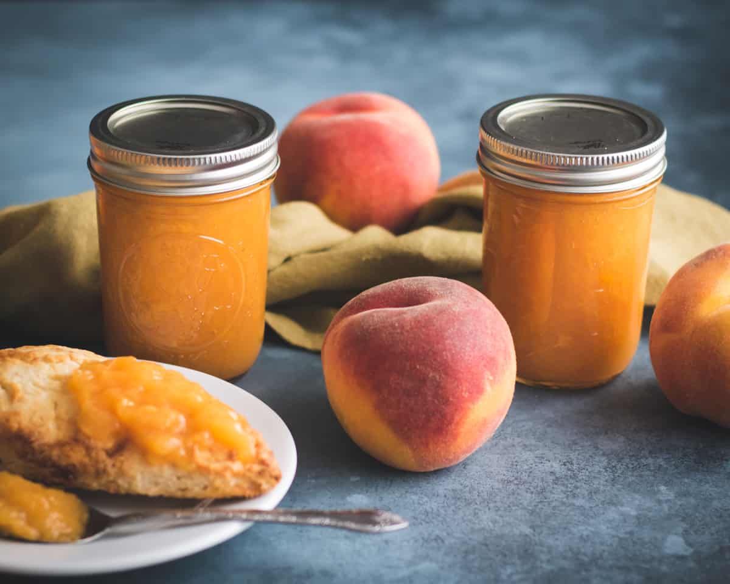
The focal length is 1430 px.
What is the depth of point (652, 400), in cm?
59.2
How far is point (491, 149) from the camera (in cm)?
56.9
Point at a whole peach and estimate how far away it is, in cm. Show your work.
Position in the image: (420, 371)
Edges: (358, 295), (479, 444)
Apparent span = sqrt((479 - 358)^2 + (444 - 295)^2) = 192 px
True span ≈ 7.0 cm
Distance from the camera = focal length * true span / apparent span = 1430 * 7.0 / 192 = 52.1 cm
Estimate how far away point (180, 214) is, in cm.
55.0
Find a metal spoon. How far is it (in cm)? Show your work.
Position in the image: (257, 515)
Edges: (87, 524), (406, 521)
Apparent span = sqrt((406 - 87)^2 + (524 - 521)^2) = 319 px
True span ≈ 10.4 cm
Distance from the camera = focal length * true span / apparent span = 1430 * 10.4 / 319 = 46.6 cm
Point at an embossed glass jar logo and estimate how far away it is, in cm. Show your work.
Position in the image: (180, 289)
Edges: (119, 288), (243, 291)
Apparent span = sqrt((243 - 119)^2 + (291 - 288)^2) = 124 px
True span ≈ 4.9 cm
Distance from the camera = focal length * true span / apparent span = 1430 * 4.9 / 124 = 56.5 cm
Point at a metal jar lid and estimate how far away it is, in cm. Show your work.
Position in the image: (183, 145)
Edges: (91, 145), (275, 145)
Apparent span = 275 - 91 = 184 px
True span ≈ 7.1 cm
Distance from the camera = focal length * true span / apparent span = 1430 * 7.1 / 184 = 55.2 cm
